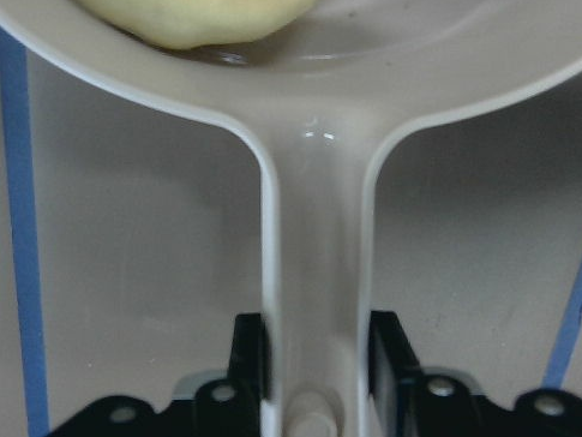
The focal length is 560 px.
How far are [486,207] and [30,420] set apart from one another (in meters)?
0.23

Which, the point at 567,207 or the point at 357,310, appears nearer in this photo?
the point at 357,310

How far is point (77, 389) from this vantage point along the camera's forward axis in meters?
0.25

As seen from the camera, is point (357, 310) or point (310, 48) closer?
point (357, 310)

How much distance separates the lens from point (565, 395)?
10.7 cm

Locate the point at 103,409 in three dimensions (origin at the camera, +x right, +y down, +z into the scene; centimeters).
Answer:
(-3.4, 3.5, 10.2)

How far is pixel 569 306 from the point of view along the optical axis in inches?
10.11

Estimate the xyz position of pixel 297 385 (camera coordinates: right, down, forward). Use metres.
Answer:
(0.002, 0.049, 0.167)

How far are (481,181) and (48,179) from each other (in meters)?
0.17

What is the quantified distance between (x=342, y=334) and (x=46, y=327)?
5.62 inches

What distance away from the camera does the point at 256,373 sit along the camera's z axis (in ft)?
0.39

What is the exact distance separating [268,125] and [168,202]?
0.08 metres

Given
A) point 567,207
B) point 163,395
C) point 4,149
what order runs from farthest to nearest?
point 163,395 → point 567,207 → point 4,149

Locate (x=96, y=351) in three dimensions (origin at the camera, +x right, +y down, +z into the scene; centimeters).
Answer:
(-8.6, 5.8, 24.7)

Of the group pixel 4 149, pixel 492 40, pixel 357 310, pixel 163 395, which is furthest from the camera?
pixel 163 395

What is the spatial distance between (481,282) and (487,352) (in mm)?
37

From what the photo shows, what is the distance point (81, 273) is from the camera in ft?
0.76

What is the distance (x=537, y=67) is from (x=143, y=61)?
0.368 ft

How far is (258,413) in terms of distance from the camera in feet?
0.39

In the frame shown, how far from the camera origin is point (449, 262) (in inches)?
9.58

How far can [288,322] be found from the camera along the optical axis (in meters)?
0.17

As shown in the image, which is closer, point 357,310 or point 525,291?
point 357,310

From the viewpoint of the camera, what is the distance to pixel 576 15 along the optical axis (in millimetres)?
168
